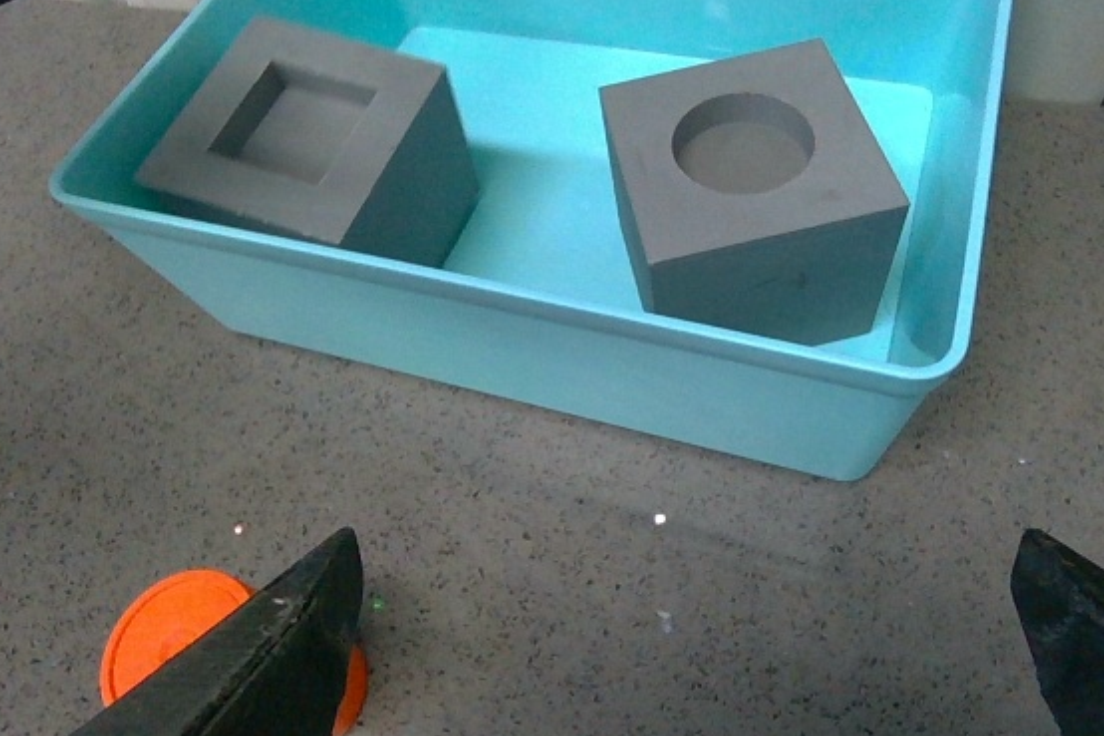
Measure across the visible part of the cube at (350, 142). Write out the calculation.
Real size ≈ 11.9 cm
Opposite edges: (185, 108), (472, 168)
Size in the image = √((472 - 185)² + (168 - 108)²) = 293 px
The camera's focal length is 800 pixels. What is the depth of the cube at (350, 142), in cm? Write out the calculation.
Distance from the camera = focal length · real size / size in the image = 800 · 11.9 / 293 = 32.5 cm
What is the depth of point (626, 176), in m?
0.283
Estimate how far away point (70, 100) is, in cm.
48.0
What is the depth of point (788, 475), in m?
0.305
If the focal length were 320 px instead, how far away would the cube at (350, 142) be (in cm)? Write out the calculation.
Distance from the camera = focal length · real size / size in the image = 320 · 11.9 / 293 = 13.0 cm
